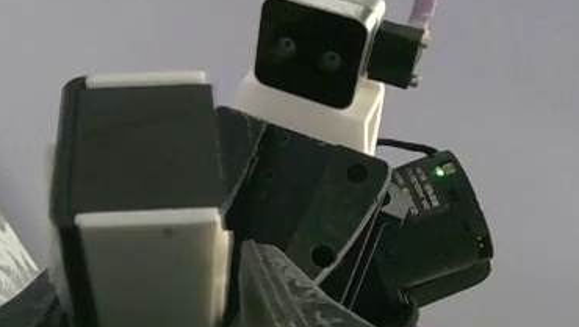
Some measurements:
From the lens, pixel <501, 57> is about 75.2 centimetres away.
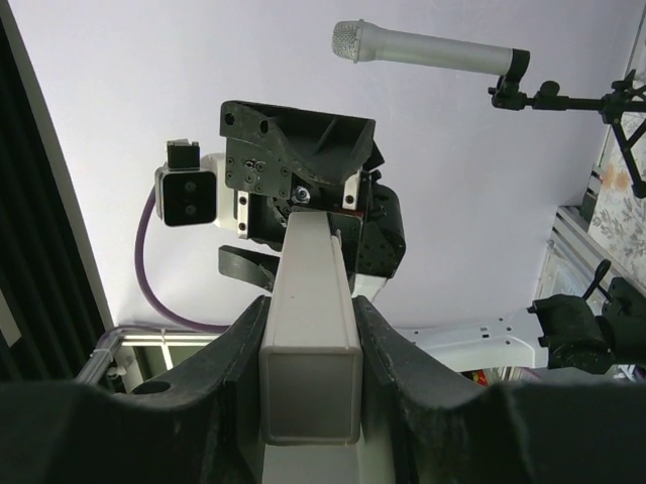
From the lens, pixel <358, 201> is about 29.8 centimetres away.
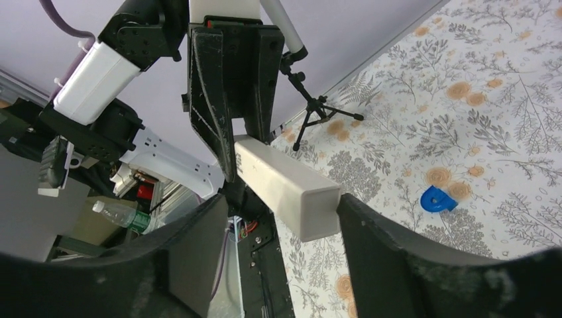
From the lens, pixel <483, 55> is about 53.5 centimetres away.
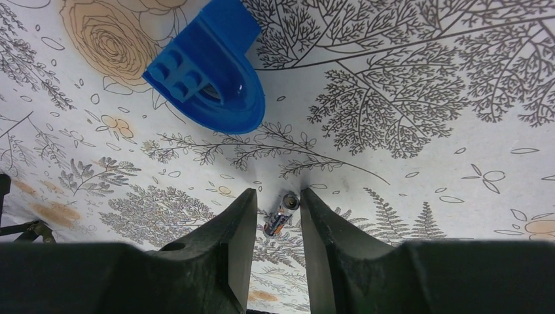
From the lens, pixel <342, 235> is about 8.4 centimetres away.
